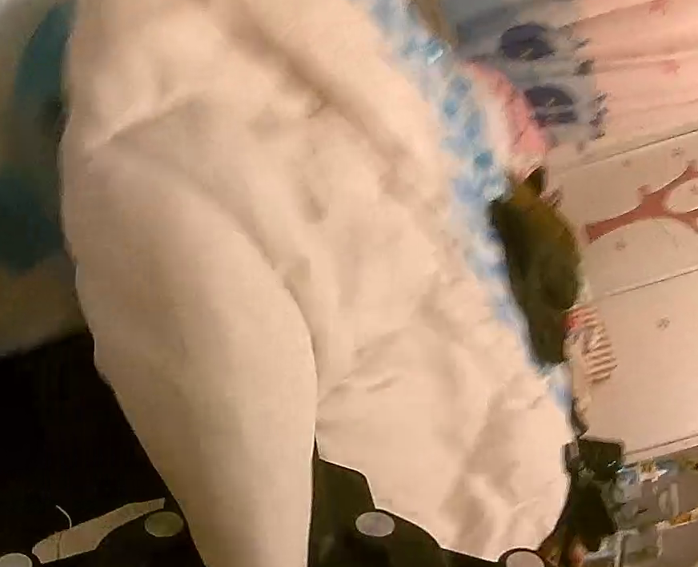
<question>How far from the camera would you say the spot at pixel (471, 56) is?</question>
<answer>Around 1.50m.</answer>
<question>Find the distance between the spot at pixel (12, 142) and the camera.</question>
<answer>I'd estimate 0.18m.</answer>
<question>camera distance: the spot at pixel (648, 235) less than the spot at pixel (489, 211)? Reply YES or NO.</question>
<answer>NO.</answer>
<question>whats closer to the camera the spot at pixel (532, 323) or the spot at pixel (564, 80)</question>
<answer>I'd say the spot at pixel (532, 323).</answer>
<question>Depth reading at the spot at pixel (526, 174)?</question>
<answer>The depth is 1.80m.</answer>
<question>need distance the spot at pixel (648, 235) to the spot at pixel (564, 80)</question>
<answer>About 0.76m.</answer>
